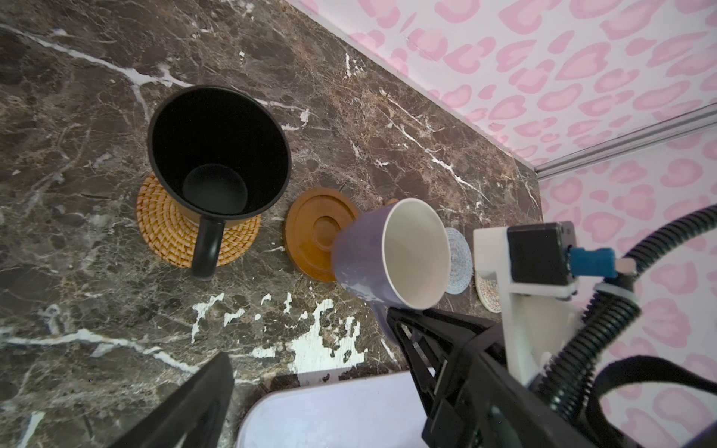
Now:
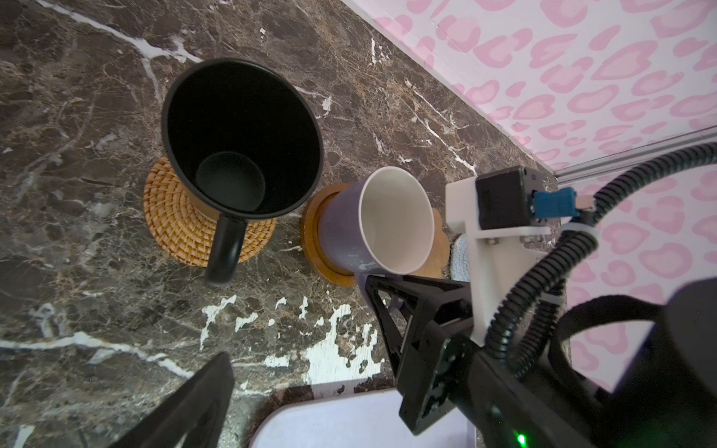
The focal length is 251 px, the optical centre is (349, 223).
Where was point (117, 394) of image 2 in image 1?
[117, 383]
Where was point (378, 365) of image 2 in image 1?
[361, 355]
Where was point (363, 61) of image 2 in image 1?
[338, 75]
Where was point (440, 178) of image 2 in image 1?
[418, 178]
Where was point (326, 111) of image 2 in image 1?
[304, 122]
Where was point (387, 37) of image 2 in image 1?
[361, 51]
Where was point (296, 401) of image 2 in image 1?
[283, 388]
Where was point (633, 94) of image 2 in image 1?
[596, 91]
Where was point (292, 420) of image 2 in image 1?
[279, 406]
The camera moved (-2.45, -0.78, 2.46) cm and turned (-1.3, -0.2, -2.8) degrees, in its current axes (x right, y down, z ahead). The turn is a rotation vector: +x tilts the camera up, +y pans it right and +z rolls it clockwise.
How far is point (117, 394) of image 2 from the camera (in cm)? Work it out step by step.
In image 1: (117, 383)
Lens distortion: small, but non-square pixels can throw off triangulation
Depth ≈ 17.6 cm
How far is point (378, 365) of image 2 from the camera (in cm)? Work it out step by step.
In image 1: (361, 355)
Lens distortion: small, but non-square pixels can throw off triangulation
Depth ≈ 29.3 cm
